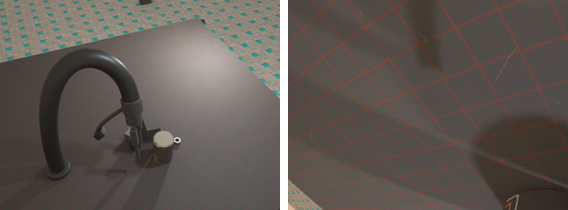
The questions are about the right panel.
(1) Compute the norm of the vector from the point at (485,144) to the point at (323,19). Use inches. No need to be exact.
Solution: 5 in
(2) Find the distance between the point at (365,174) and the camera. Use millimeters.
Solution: 271 mm
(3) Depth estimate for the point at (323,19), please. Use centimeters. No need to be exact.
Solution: 17 cm
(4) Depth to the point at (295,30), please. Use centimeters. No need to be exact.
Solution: 18 cm
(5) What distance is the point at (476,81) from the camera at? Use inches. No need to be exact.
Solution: 6 in
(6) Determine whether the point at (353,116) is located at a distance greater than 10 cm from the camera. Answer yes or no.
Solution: Yes
